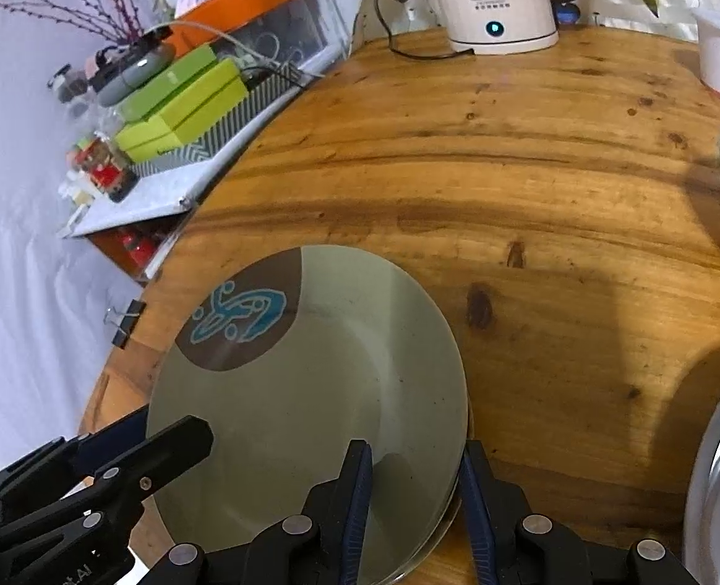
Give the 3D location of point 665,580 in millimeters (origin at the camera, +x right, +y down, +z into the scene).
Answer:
(56, 52, 37)

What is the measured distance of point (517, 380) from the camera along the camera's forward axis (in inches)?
6.10

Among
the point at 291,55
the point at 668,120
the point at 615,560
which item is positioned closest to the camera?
the point at 615,560

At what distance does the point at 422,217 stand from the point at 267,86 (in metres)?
0.440

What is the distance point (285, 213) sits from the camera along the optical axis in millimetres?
307

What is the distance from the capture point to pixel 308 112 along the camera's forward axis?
43.4 centimetres

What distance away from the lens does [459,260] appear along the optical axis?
0.680 ft

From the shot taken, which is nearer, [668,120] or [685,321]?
[685,321]

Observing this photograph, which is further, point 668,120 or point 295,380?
point 668,120

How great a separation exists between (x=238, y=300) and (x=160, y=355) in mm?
145

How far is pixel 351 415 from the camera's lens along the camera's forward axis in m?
0.137

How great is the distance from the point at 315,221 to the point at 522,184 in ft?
0.490

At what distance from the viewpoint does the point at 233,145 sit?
19.70 inches

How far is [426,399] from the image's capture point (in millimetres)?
122

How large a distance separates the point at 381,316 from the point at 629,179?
0.191 meters

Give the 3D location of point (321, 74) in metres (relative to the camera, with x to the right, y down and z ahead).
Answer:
(-0.080, -0.393, 0.602)

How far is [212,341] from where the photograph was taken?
177 mm
